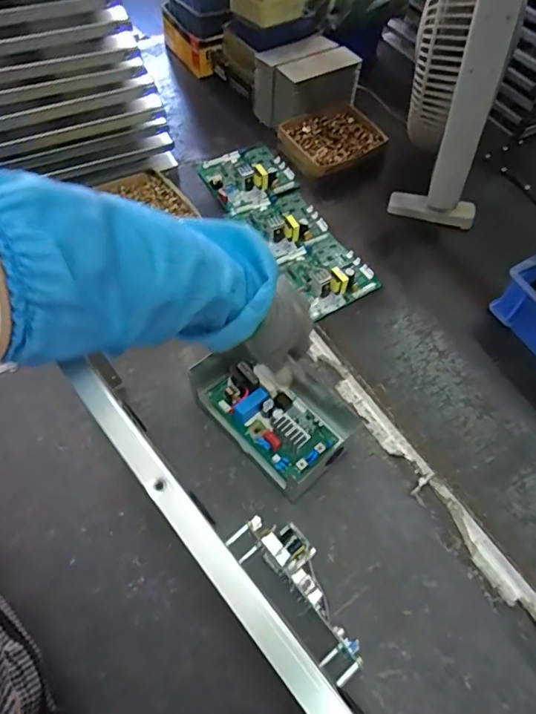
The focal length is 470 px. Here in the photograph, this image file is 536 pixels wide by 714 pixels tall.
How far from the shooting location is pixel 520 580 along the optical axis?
20.98 inches

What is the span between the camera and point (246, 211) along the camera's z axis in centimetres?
82.7

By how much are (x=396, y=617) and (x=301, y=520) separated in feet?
0.455

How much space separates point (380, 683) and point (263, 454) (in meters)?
0.257

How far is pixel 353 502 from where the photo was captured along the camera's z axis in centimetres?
56.3

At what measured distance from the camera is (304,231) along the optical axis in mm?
790

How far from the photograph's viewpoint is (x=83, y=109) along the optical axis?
73.4 cm

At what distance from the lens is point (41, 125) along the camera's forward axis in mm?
719

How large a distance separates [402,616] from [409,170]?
85.5 cm

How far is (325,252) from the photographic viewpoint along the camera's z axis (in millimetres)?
780

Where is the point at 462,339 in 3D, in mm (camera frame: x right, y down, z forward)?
(293, -26, 712)

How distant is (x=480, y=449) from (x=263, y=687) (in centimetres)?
38.1

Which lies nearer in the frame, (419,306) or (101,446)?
(101,446)

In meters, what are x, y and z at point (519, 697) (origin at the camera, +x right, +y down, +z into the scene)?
(0.254, 0.344, 0.476)

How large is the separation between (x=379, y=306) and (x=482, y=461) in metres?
0.268

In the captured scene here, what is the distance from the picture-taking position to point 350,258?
2.539 feet

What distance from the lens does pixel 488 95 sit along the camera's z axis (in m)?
0.656

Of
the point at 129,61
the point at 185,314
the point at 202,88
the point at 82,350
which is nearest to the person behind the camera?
the point at 82,350

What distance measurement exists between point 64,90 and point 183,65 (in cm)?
52.5

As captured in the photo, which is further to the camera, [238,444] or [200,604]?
[238,444]

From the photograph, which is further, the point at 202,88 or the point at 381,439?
the point at 202,88

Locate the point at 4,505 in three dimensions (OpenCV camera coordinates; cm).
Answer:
(-30.1, 16.9, 53.7)

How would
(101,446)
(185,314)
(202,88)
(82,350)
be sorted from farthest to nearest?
(202,88) → (101,446) → (185,314) → (82,350)
